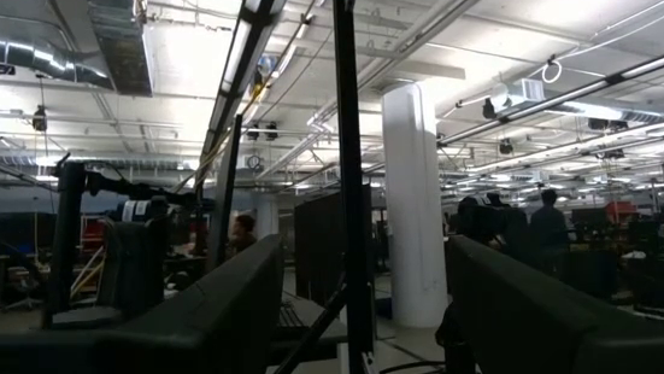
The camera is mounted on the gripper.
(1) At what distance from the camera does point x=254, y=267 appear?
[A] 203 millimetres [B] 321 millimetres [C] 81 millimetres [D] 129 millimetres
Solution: C
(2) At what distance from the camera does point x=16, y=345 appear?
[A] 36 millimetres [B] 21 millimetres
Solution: A
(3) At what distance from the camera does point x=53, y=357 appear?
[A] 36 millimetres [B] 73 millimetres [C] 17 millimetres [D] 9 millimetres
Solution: A
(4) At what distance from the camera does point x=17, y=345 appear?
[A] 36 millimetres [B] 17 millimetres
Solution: A
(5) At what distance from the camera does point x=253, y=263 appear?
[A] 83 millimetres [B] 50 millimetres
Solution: A
